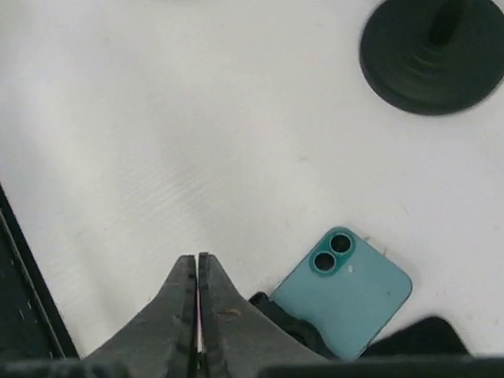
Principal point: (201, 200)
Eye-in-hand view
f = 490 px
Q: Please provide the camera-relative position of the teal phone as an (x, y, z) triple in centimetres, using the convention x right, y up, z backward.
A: (10.2, -6.1, -34.3)
